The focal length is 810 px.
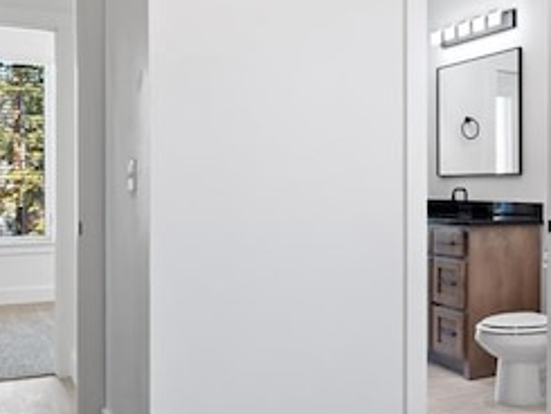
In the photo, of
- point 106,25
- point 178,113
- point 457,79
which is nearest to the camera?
point 178,113

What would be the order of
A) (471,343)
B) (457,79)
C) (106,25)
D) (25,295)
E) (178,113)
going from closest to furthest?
(178,113)
(106,25)
(471,343)
(457,79)
(25,295)

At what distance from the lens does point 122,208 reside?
3.20 metres

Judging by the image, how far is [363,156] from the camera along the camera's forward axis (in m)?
2.91

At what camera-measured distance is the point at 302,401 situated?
112 inches

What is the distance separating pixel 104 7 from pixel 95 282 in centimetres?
118

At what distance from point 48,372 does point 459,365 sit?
7.82 ft

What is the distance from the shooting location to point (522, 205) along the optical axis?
468 centimetres

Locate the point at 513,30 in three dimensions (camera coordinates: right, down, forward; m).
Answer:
(1.46, -1.09, 4.78)

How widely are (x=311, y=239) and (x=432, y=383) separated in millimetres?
1826

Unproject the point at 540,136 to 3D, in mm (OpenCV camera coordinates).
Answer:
(1577, -421, 4641)

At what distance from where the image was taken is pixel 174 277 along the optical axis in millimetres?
2675

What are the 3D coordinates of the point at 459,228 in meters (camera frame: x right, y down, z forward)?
(1.01, 0.12, 4.35)

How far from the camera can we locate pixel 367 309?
2937 millimetres

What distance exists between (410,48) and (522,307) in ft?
6.85

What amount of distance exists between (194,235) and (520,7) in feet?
9.67

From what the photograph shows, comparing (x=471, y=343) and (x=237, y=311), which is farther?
(x=471, y=343)

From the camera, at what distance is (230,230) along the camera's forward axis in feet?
8.98

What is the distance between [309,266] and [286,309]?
162 millimetres

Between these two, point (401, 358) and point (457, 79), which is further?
point (457, 79)

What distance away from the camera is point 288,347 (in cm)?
282

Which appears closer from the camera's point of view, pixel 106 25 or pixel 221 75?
pixel 221 75

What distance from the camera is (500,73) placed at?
4842 millimetres
